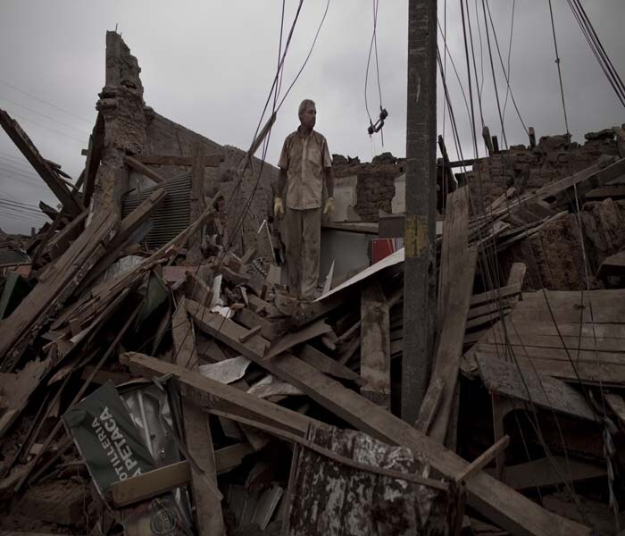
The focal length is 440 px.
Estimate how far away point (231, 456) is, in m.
2.912
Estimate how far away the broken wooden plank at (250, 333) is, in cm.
355.8
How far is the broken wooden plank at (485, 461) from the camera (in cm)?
216.2
